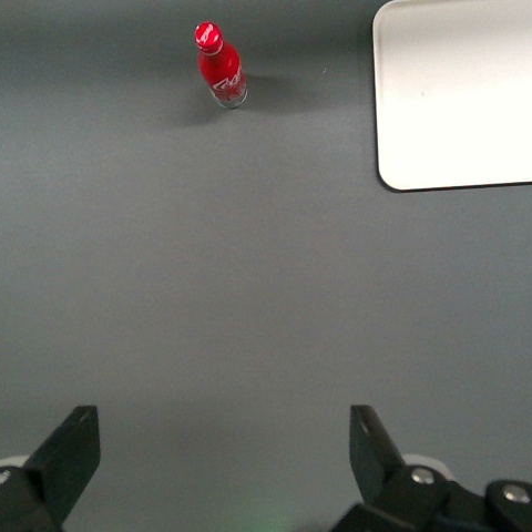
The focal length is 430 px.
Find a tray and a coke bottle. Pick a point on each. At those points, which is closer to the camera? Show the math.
Tray: at (484, 100), depth ≈ 59.9 cm
Coke bottle: at (221, 70), depth ≈ 52.0 cm
Depths: 52.0 < 59.9
Closer to the camera: coke bottle
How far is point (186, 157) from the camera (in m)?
0.64
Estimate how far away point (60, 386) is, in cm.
68.4
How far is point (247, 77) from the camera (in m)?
0.63
